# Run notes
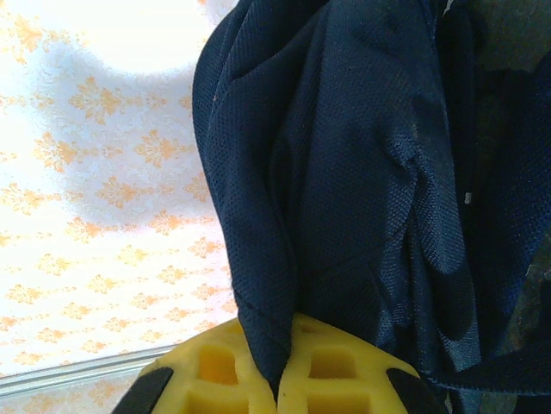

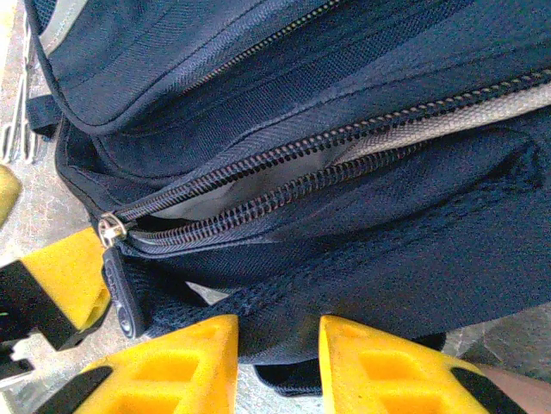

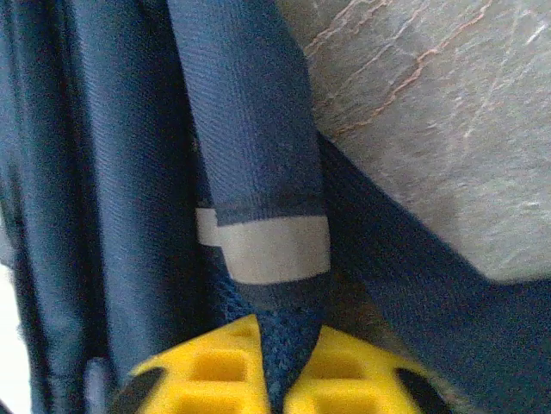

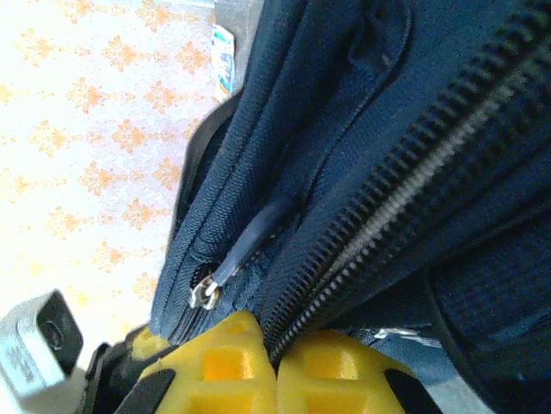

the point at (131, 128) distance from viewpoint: 60.3 cm
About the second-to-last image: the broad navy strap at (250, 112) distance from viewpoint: 6.2 cm
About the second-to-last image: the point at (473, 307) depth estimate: 7.1 cm
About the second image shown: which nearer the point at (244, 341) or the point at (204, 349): the point at (204, 349)
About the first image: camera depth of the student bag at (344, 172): 9.0 cm
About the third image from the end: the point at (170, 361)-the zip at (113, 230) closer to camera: the point at (170, 361)
